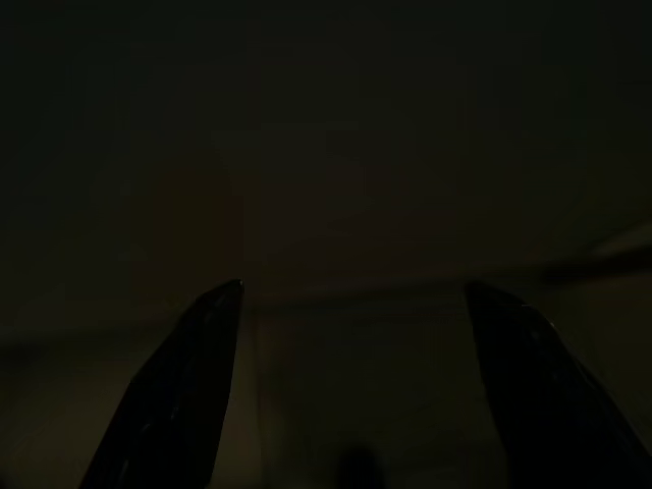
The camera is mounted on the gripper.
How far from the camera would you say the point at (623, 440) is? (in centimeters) 6.1
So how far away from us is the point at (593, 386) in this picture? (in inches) 2.7
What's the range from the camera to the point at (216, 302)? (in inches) 3.5
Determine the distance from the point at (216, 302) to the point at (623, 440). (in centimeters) 7.6
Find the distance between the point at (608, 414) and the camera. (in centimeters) 6.5
